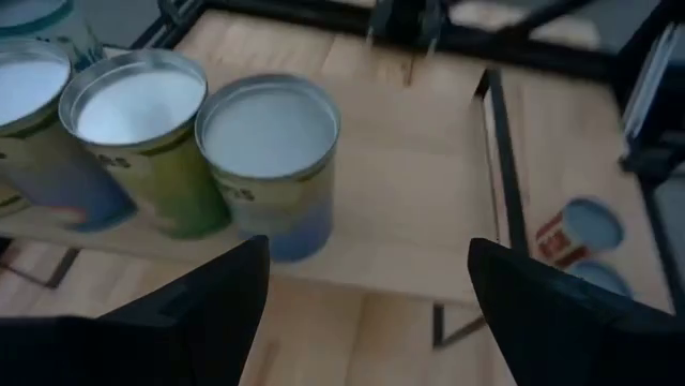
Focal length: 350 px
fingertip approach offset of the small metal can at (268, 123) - 3.0 inches.
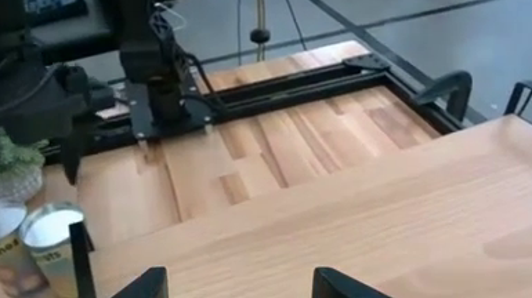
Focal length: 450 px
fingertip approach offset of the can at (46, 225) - 13.2 inches.
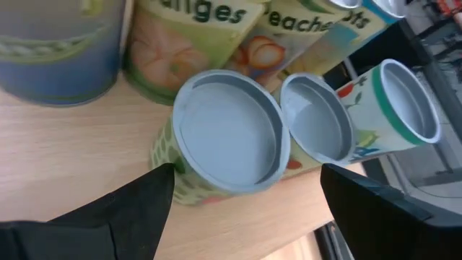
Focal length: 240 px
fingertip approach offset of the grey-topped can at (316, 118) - 1.9 inches.
